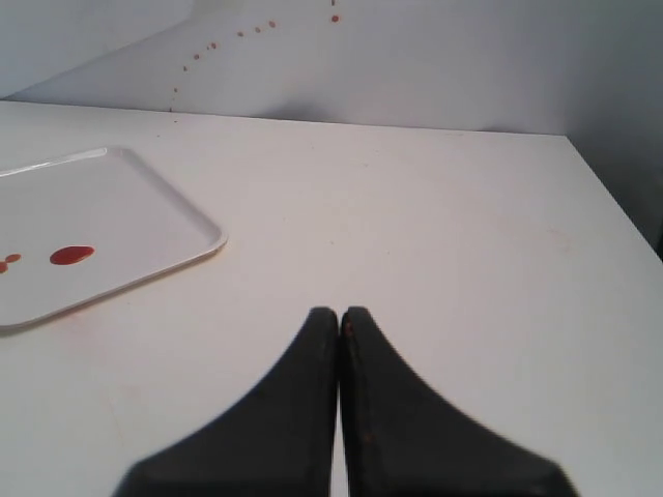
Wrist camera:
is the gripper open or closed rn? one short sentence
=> The gripper looks closed, with its two dark fingers together.
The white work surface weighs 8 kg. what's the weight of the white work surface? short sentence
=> The white work surface weighs 8 kg.
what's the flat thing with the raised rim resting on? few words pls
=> on the white table
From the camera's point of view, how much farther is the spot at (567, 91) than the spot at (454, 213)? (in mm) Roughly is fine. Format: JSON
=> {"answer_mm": 153}
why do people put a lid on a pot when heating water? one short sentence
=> A lid traps heat, so the water boils faster.
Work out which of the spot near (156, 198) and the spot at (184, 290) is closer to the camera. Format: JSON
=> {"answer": "spot at (184, 290)"}
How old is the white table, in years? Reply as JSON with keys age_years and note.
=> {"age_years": null, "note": "can't tell the age from a photo"}
